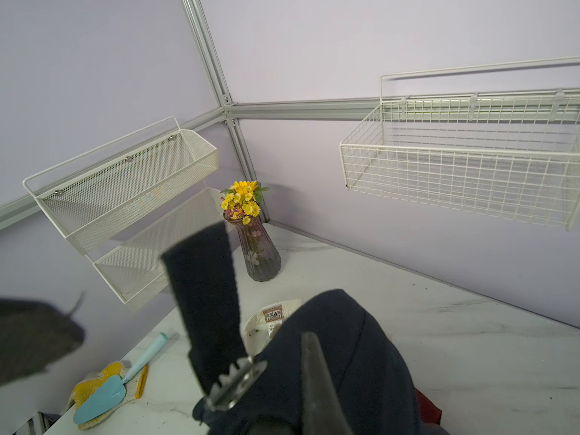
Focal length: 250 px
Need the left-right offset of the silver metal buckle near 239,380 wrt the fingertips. Left: 0.7 in.
